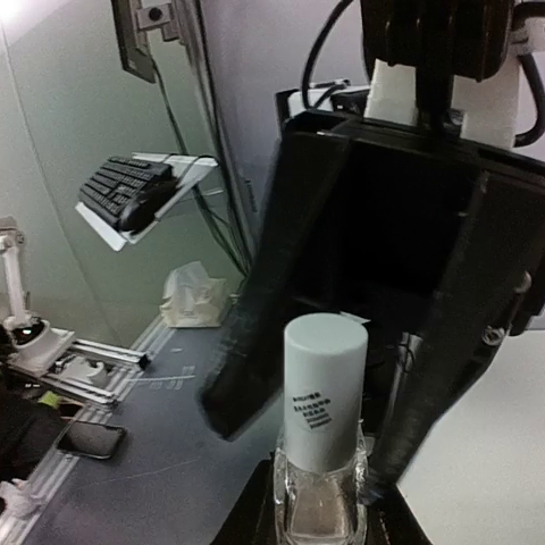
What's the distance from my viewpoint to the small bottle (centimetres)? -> 7 cm.
